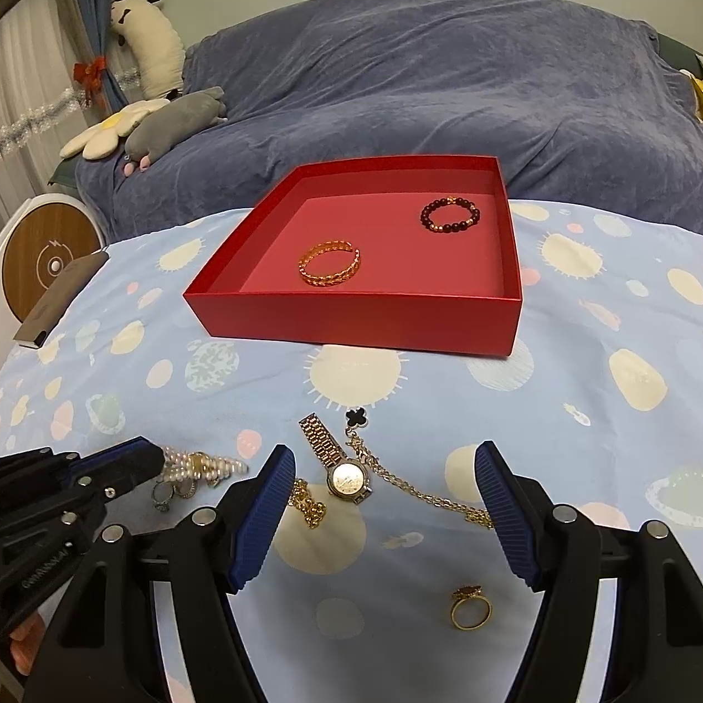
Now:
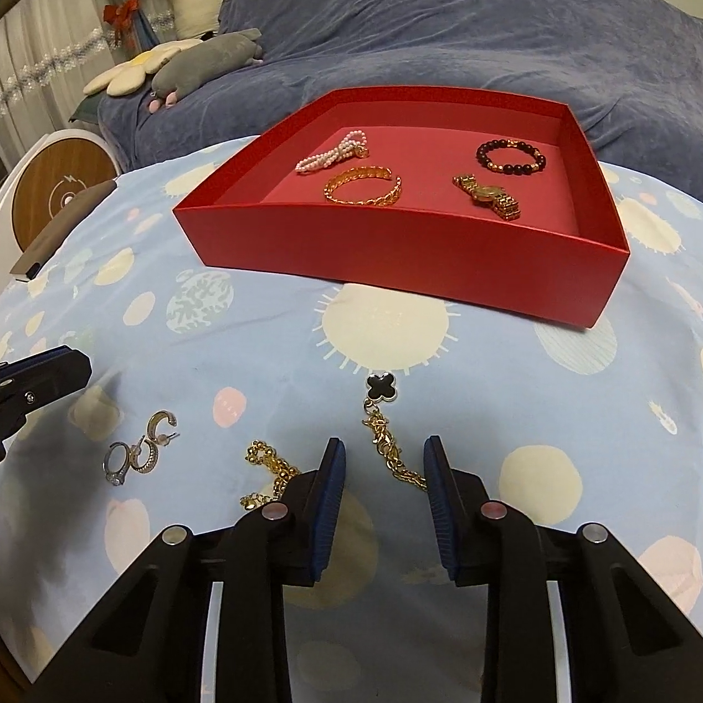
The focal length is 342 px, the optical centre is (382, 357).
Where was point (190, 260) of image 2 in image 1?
[197, 331]
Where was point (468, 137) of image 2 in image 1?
[415, 199]
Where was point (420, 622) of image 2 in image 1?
[400, 576]
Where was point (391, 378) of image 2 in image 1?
[362, 410]
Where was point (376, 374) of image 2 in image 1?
[352, 409]
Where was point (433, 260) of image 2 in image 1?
[383, 324]
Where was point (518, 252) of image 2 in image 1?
[441, 313]
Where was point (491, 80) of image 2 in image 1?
[439, 125]
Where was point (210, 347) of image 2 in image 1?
[227, 401]
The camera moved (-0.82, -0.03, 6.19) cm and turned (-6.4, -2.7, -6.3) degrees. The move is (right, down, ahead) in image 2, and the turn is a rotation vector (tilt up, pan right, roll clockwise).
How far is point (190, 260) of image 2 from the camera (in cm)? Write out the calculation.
Match in image 1: (197, 331)
Lens distortion: too large to triangulate
Depth ≈ 21.1 cm
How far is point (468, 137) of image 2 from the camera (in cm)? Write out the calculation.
Match in image 1: (415, 199)
Lens distortion: too large to triangulate
Depth ≈ 27.0 cm
